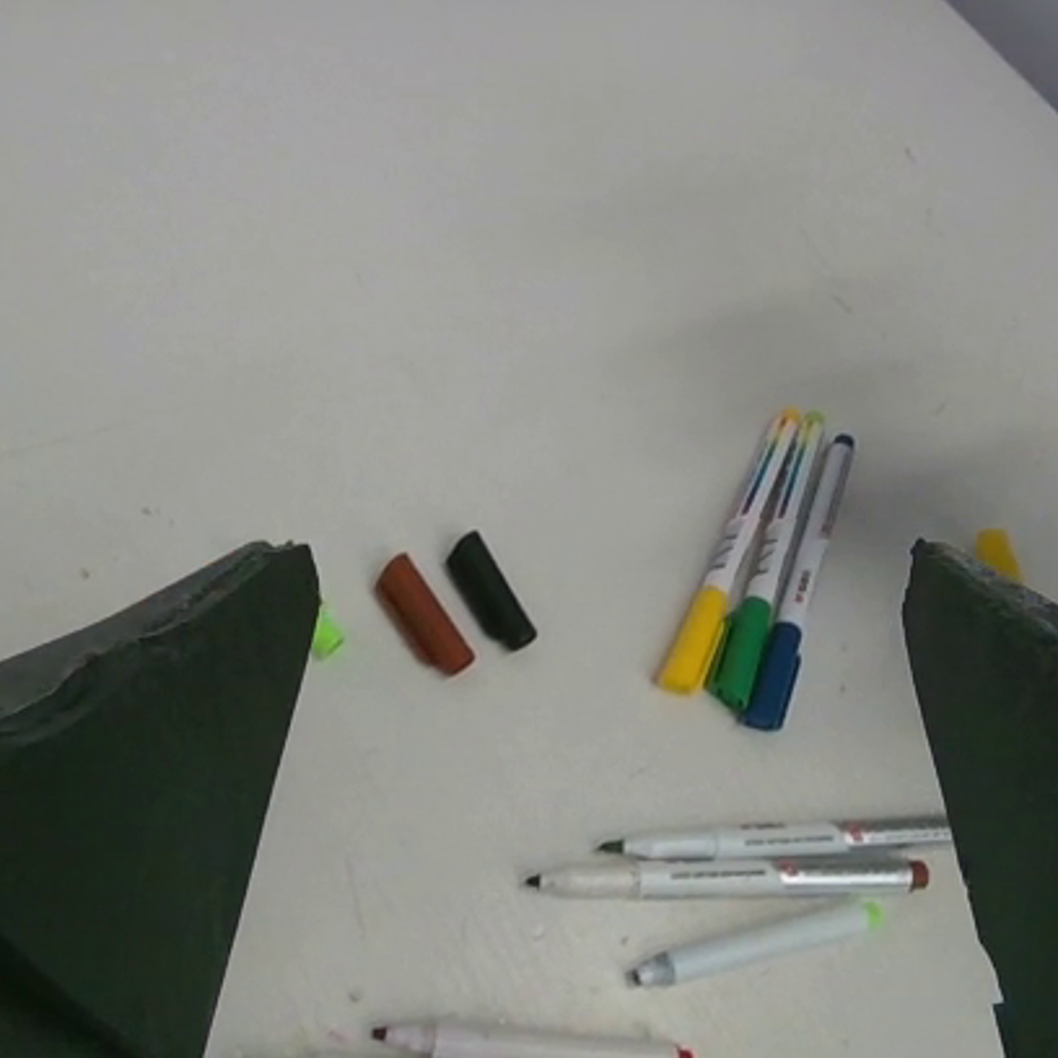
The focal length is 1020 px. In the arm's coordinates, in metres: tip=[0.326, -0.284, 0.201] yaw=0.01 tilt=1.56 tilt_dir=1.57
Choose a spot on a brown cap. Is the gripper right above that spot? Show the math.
Brown cap: pixel (403, 589)
Spot straight below the gripper: (399, 891)
Gap right in the picture: about -0.012 m
Gap up in the picture: about 0.087 m
Picture right, in the arm's axes = (cos(yaw), sin(yaw)) = (cos(0.01), sin(0.01)) = (1.000, 0.010)
Picture up, in the arm's axes = (-sin(yaw), cos(yaw)) = (-0.010, 1.000)
Move = gap right * picture right + gap up * picture up = -0.012 * (1.000, 0.010) + 0.087 * (-0.010, 1.000) = (-0.013, 0.087) m
Target = tip + move = (0.326, -0.284) + (-0.013, 0.087) = (0.313, -0.197) m
Length of the move = sqrt((-0.013)^2 + 0.087^2) = 0.088 m
Lined up (within 0.02 m)? 0.088 >= 0.02, so no
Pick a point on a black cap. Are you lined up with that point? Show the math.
Black cap: pixel (473, 566)
Spot straight below the gripper: (399, 891)
Gap right in the picture: about 0.009 m
Gap up in the picture: about 0.100 m
Picture right, in the arm's axes = (cos(yaw), sin(yaw)) = (cos(0.01), sin(0.01)) = (1.000, 0.010)
Picture up, in the arm's axes = (-sin(yaw), cos(yaw)) = (-0.010, 1.000)
Move = gap right * picture right + gap up * picture up = 0.009 * (1.000, 0.010) + 0.100 * (-0.010, 1.000) = (0.008, 0.100) m
Target = tip + move = (0.326, -0.284) + (0.008, 0.100) = (0.334, -0.184) m
Length of the move = sqrt(0.008^2 + 0.100^2) = 0.100 m
Lined up (within 0.02 m)? 0.100 >= 0.02, so no
